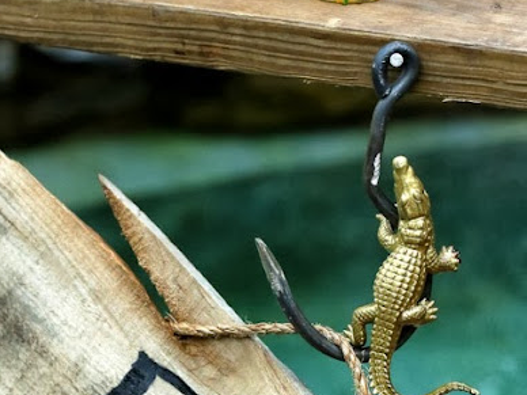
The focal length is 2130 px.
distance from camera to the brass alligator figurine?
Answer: 89.4 centimeters
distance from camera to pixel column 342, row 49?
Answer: 92.1 centimeters
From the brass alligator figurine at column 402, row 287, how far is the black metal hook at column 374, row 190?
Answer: 4.2 centimeters
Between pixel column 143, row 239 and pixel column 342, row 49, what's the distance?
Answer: 11.9 centimeters
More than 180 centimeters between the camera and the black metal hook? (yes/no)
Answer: No
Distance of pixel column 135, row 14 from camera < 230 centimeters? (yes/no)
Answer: Yes
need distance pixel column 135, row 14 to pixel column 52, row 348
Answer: 15.5 centimeters
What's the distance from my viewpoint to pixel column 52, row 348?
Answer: 96.1 centimeters
